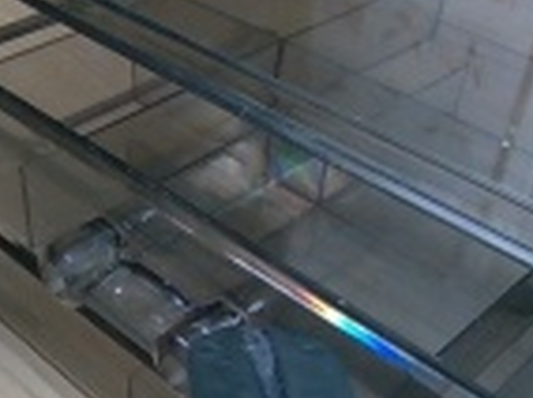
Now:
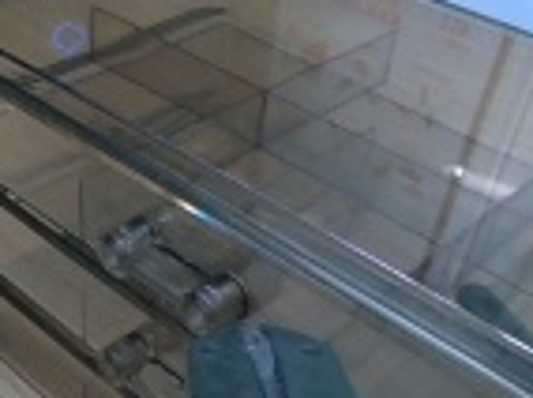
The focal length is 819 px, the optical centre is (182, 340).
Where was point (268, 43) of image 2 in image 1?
out of view
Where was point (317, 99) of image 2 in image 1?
[395, 36]
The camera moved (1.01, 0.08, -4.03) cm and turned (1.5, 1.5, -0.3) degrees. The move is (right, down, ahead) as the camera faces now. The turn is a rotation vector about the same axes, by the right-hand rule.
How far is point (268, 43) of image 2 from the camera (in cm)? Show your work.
Match in image 1: out of view, so can't triangulate
Depth by eye: about 28.7 cm
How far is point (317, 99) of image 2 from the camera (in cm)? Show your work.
Match in image 1: (395, 36)
Lens distortion: small
Without the rotation = (395, 36) rotated by (-1.5, -1.5, 0.3) degrees = (372, 63)
Disparity in x = 372 - 317 = 55 px
Pixels from centre = 372 - 182 = 190 px
Depth = (focal length * move right - pixels from centre * move ahead) / disparity = (819 * 1.01 - 190 * (-4.03)) / 55 = (827.19 - (-765.7)) / 55 = 1592.89 / 55 = 29.0 cm
